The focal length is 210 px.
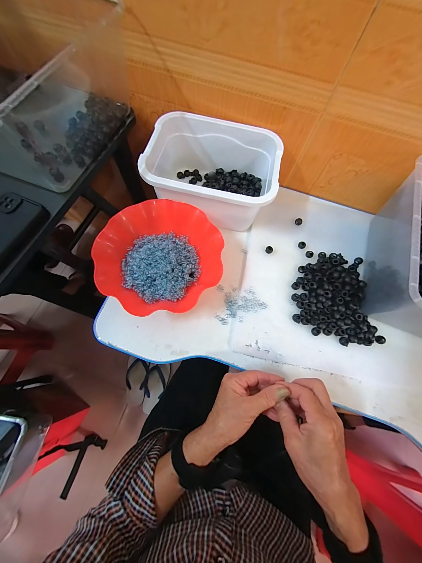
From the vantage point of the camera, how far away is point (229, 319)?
0.398 metres

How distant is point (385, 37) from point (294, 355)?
476mm

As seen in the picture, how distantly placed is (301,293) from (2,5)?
760 millimetres

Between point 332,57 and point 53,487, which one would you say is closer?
point 332,57

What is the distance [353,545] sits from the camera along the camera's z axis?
0.722 ft

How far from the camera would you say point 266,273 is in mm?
427

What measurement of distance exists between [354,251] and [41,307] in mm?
1372

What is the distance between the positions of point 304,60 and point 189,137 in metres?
0.234

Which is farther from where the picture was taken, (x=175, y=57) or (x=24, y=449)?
(x=24, y=449)

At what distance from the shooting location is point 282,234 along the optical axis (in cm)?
46.1

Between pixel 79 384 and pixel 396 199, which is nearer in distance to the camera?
pixel 396 199

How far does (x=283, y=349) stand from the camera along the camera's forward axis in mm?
382

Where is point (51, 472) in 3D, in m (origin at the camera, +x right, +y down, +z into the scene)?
(-0.620, 0.742, 0.802)

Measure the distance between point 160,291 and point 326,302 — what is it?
319mm

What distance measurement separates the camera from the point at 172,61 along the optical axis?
14.60 inches

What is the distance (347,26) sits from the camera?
0.273 meters

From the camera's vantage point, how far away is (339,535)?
0.229 m

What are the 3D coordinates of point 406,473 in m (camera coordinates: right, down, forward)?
(0.803, 0.790, 0.851)

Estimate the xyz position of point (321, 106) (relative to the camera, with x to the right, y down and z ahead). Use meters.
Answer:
(0.191, -0.304, 0.359)

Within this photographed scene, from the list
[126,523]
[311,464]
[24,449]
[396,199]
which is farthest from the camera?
[24,449]

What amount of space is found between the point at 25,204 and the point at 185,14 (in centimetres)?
38.9

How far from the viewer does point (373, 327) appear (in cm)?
38.6

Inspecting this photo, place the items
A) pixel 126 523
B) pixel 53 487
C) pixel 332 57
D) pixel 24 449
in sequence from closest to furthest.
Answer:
1. pixel 126 523
2. pixel 332 57
3. pixel 24 449
4. pixel 53 487
